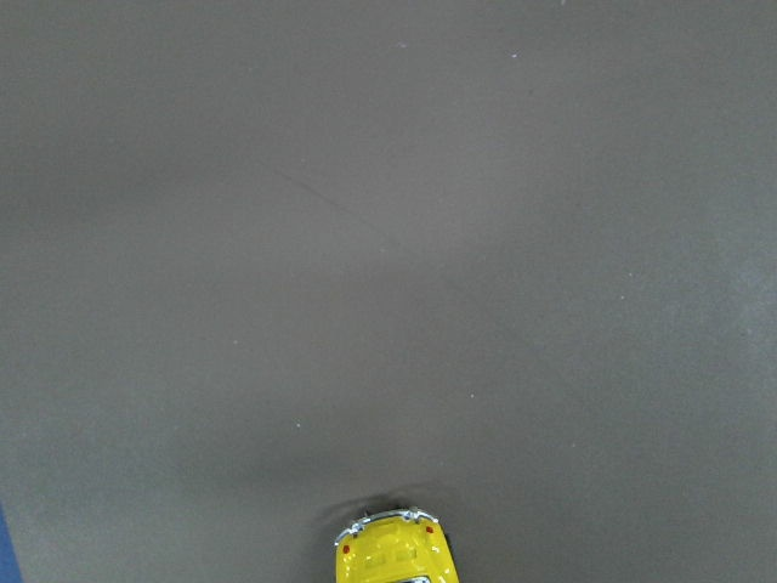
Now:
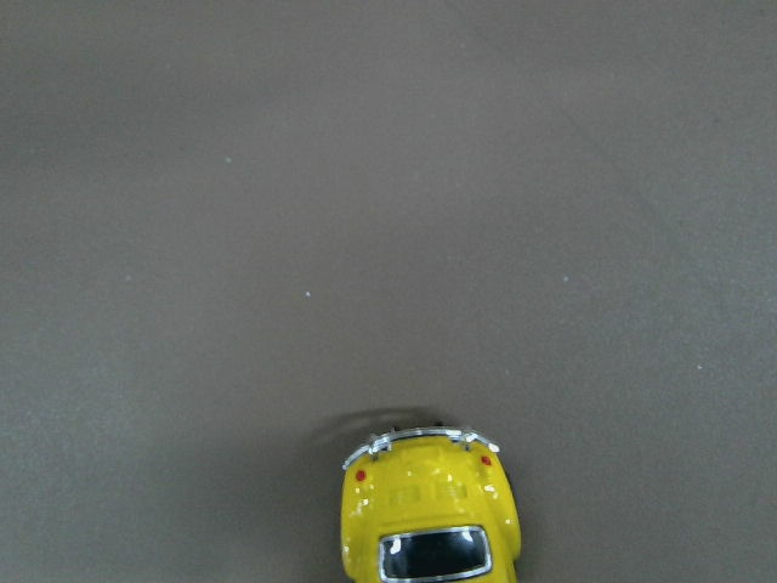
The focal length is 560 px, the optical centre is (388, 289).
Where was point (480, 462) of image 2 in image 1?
[425, 531]
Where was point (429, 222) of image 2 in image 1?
[377, 368]
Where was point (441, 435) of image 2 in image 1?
[397, 515]
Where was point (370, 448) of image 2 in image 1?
[351, 529]
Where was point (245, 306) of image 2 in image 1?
[259, 437]
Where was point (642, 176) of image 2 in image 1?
[515, 324]
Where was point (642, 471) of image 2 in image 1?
[543, 523]
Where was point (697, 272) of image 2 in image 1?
[561, 383]
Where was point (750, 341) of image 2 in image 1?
[604, 426]
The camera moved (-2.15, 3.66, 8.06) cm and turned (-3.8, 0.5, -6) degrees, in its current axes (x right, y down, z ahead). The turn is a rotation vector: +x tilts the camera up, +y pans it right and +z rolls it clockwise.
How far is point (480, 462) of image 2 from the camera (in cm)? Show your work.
In image 1: (425, 531)
Lens distortion: small
Without the rotation = (425, 531) rotated by (3.8, -0.5, 6) degrees = (396, 490)
Shift in x = 396 − 480 = -84 px
Pixels from centre = 396 − 388 = 8 px
Depth = (focal length × move right − pixels from centre × move ahead) / shift = (560 × (-2.15) − 8 × 8.06) / (-84) = (-1204 − 64.48) / (-84) = -1268.48 / (-84) = 15.1 cm
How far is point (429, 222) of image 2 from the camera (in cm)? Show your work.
In image 1: (377, 368)
Lens distortion: small
Without the rotation = (377, 368) rotated by (3.8, -0.5, 6) degrees = (366, 329)
Shift in y = 329 − 222 = 107 px
Pixels from centre = 329 − 289 = 40 px
Depth = (focal length × move down − pixels from centre × move ahead) / shift = (560 × 3.66 − 40 × 8.06) / 107 = (2049.6 − 322.4) / 107 = 1727.2 / 107 = 16.1 cm
